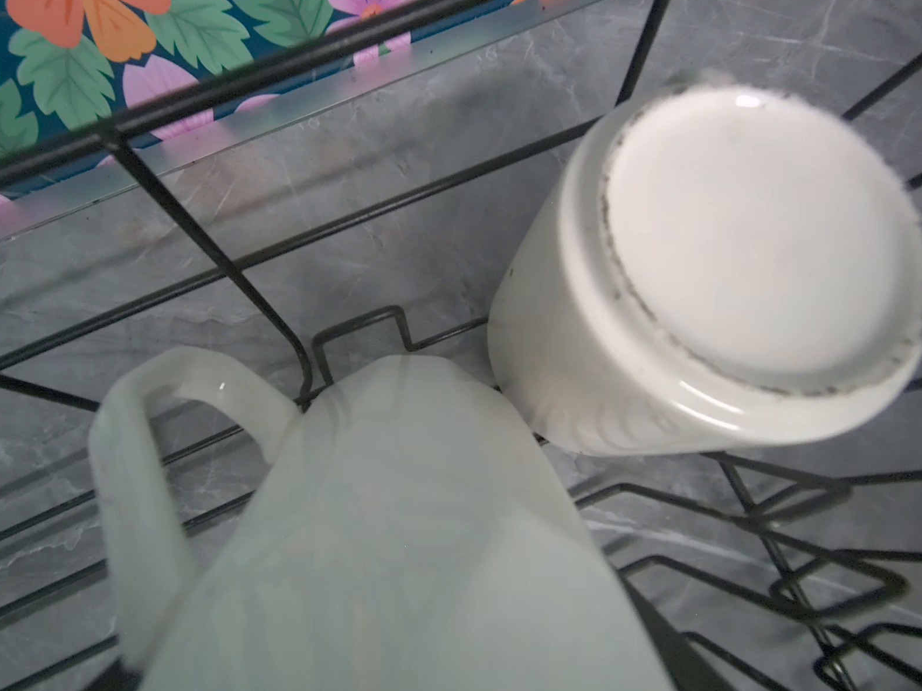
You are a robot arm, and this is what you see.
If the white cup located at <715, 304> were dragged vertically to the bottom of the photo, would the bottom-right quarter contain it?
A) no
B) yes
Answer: B)
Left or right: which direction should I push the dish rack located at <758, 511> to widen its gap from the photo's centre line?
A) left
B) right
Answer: B)
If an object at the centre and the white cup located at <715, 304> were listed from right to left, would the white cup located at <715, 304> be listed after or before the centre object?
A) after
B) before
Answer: B)
